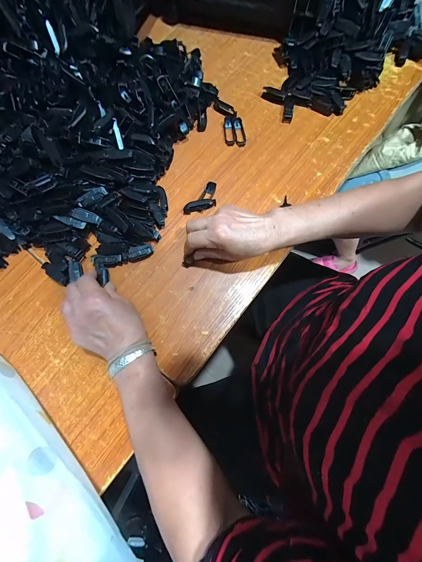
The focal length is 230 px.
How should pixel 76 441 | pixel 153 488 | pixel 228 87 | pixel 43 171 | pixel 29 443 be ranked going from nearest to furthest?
pixel 153 488
pixel 29 443
pixel 76 441
pixel 43 171
pixel 228 87

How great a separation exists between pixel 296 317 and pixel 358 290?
0.525 feet

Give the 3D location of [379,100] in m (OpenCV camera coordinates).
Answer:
(0.319, -0.343, 0.442)

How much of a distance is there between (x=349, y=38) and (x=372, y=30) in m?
0.041

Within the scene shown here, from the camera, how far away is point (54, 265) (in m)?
0.367

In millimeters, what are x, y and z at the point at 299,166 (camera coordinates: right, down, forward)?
(158, -206, 416)

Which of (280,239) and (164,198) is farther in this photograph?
(164,198)

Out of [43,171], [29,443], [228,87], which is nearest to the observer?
[29,443]

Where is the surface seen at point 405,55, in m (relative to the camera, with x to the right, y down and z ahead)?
(0.379, -0.439, 0.453)

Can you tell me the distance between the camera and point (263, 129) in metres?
0.442

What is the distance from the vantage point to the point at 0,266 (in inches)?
15.04

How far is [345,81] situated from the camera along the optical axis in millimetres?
435

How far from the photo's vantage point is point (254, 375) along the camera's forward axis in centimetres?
41.9

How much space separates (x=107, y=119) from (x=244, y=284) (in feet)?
1.117

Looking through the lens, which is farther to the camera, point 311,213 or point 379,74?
point 379,74

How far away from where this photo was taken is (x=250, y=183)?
1.346ft

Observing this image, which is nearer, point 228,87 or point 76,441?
point 76,441

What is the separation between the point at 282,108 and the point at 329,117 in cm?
9.0

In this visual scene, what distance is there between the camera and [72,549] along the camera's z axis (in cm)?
25.8

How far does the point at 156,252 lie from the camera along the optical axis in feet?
1.265

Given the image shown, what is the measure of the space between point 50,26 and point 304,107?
18.32 inches

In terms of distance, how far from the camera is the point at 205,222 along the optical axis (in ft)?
1.045
